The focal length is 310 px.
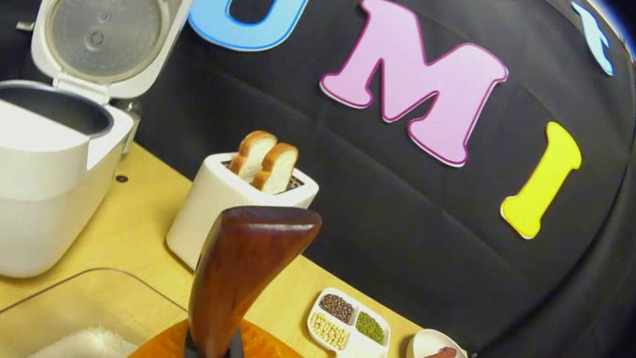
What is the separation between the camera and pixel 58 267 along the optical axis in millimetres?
234

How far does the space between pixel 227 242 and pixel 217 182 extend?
11.47 inches

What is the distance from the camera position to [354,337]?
410 mm

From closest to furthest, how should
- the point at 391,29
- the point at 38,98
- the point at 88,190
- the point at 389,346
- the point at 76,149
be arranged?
the point at 76,149 → the point at 88,190 → the point at 38,98 → the point at 389,346 → the point at 391,29

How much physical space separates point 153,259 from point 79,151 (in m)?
0.238

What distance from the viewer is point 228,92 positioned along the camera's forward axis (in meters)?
0.660

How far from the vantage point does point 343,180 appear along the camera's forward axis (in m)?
0.670

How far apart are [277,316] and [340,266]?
0.332m

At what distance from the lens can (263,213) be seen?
87 mm

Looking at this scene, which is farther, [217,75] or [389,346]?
[217,75]

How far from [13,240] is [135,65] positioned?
1.088ft

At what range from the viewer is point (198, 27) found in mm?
640

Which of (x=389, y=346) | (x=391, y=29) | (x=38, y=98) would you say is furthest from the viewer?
(x=391, y=29)

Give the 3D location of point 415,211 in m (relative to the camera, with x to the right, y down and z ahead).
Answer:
(0.226, 0.079, 0.662)

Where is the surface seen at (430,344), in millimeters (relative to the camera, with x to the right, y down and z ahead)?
(259, 352, 491)

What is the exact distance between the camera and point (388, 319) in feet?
1.736

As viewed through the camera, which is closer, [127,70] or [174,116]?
[127,70]

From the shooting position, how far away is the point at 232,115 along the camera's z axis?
670 mm

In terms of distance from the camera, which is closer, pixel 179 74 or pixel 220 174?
pixel 220 174

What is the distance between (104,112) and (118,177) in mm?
207

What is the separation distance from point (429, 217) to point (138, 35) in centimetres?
68.4

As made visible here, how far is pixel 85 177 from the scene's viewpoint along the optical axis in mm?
208

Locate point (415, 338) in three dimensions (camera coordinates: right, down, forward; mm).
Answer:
(206, 313, 463)
